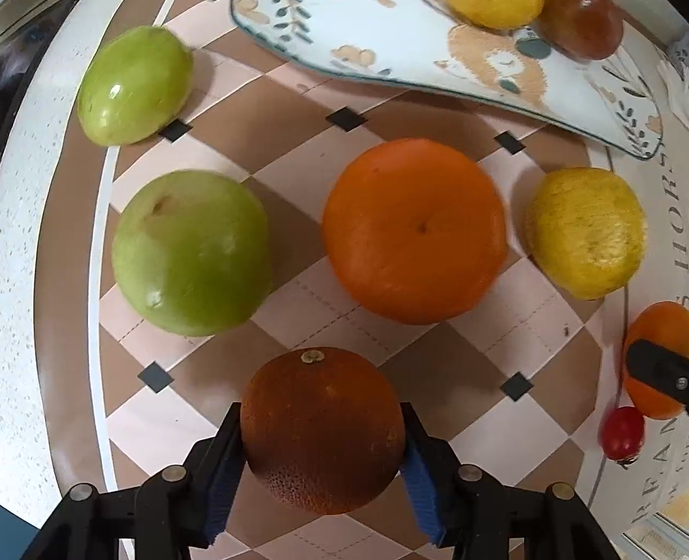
| nearer to lens (the surface at <154, 500> / the surface at <143, 290>) | The surface at <154, 500> |
| additional distance the surface at <224, 61> beyond the surface at <260, 264> | 4.5 centimeters |
| d(the surface at <313, 156>, the surface at <224, 61>) | 8.2 centimeters |
| the surface at <313, 156> depth (from camera) | 13.8 centimeters |
| closest to lens, the surface at <509, 428> or the surface at <339, 455> | The surface at <339, 455> |
